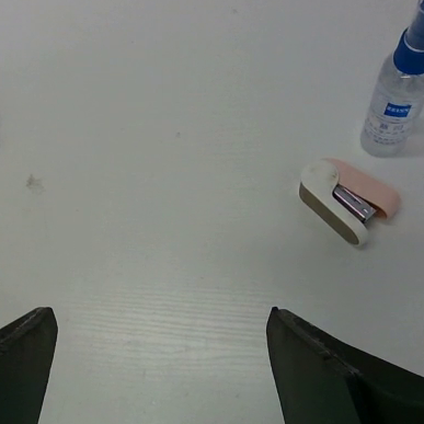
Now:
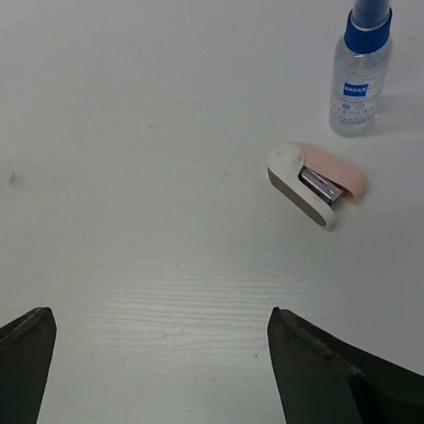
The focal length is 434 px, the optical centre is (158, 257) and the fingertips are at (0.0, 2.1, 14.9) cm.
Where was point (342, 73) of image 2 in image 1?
[385, 93]
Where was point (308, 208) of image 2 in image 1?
[340, 226]
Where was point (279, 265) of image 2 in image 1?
[308, 282]
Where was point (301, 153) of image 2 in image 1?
[336, 171]
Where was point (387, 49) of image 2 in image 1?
out of view
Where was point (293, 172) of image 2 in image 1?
[327, 189]
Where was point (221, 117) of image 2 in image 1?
[252, 131]
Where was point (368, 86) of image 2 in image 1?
[411, 107]
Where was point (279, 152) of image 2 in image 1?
[313, 168]
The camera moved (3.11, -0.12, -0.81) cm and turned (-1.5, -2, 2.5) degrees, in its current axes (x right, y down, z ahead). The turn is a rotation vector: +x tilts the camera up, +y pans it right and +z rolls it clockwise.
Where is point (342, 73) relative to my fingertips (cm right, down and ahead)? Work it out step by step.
Same point in image 1: (385, 93)
Lens distortion: small
Corrected for the turn = (385, 93) rotated by (1.5, 2, -2.5) degrees = (399, 66)
Shift in x = 399 - 342 = 57 px
Pixels from centre = 399 - 158 = 241 px
Depth = (focal length * move right - pixels from centre * move ahead) / shift = (434 * 3.11 - 241 * (-0.81)) / 57 = (1349.74 - (-195.21)) / 57 = 1544.95 / 57 = 27.1 cm
Right of the camera: about 11.6 cm
Down from the camera: about -11.6 cm
From the fingertips = (right, down, depth) - fingertips = (11.6, -11.6, 27.1) - (0.0, 2.1, 14.9) = (11.6, -13.7, 12.2) cm
If I closed now, would that point be between the fingertips? no
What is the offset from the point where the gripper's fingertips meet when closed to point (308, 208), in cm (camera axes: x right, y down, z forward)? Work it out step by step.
Same point in image 1: (340, 226)
Lens distortion: small
Corrected for the turn = (340, 226) rotated by (1.5, 2, -2.5) degrees = (357, 206)
Shift in x = 357 - 308 = 49 px
Pixels from centre = 357 - 158 = 199 px
Depth = (focal length * move right - pixels from centre * move ahead) / shift = (434 * 3.11 - 199 * (-0.81)) / 49 = (1349.74 - (-161.19)) / 49 = 1510.93 / 49 = 30.8 cm
Right of the camera = (x - centre x) * depth / focal length = (308 - 158) * 30.8 / 434 = 10.6 cm
Down from the camera = (y - centre y) * depth / focal length = (208 - 257) * 30.8 / 434 = -3.5 cm
From the fingertips = (right, down, depth) - fingertips = (10.6, -3.5, 30.8) - (0.0, 2.1, 14.9) = (10.6, -5.6, 15.9) cm
If I closed now, would that point be between the fingertips? no
